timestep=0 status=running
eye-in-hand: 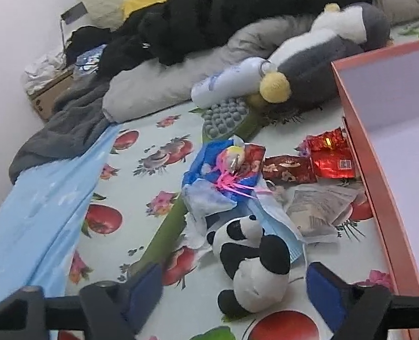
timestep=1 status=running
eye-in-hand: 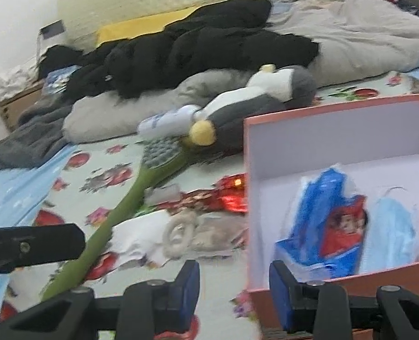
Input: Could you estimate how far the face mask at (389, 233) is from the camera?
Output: 37.9 centimetres
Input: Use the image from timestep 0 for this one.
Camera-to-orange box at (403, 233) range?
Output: 18.6 centimetres
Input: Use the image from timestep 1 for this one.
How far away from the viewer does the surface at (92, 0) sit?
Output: 187.8 centimetres
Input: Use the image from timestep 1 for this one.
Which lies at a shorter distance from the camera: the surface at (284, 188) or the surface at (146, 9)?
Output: the surface at (284, 188)
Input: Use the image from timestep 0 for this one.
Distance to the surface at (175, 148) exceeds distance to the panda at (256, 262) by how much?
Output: 33.0 centimetres
